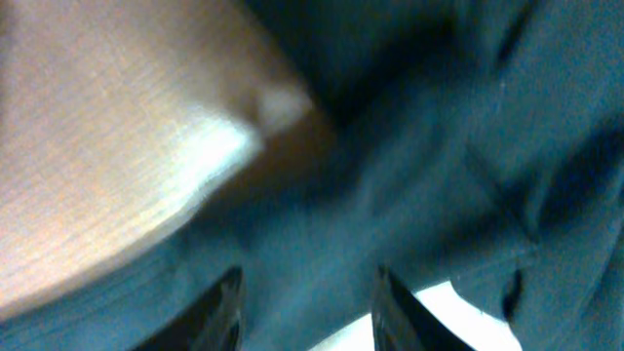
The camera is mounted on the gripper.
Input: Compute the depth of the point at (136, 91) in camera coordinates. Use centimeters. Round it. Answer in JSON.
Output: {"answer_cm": 12}
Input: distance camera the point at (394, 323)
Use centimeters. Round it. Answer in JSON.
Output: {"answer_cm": 7}
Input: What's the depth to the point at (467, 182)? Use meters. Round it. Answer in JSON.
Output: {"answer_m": 0.14}
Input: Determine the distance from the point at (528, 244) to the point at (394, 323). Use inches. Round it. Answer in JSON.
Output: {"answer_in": 5}
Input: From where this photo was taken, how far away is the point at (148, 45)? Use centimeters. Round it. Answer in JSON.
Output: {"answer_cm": 11}
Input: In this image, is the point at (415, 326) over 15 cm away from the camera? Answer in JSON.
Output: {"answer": false}
